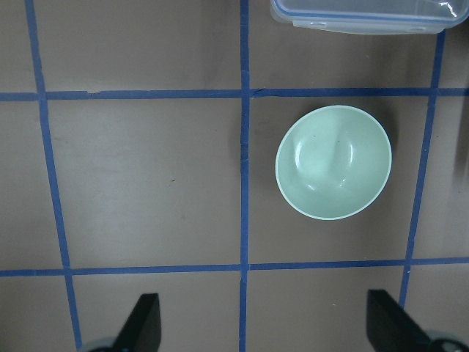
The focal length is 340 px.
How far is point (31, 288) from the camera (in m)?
0.479
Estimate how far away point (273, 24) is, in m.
0.399
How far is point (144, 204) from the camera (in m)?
0.452
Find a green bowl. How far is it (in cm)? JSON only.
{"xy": [334, 155], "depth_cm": 44.2}
